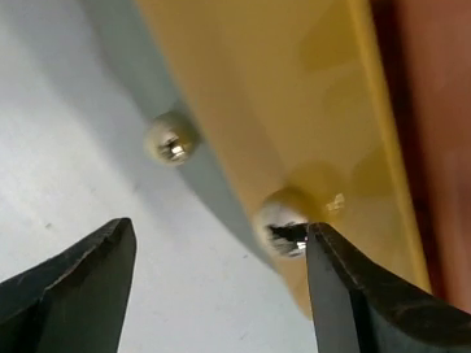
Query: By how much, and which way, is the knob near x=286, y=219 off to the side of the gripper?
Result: right by 20 mm
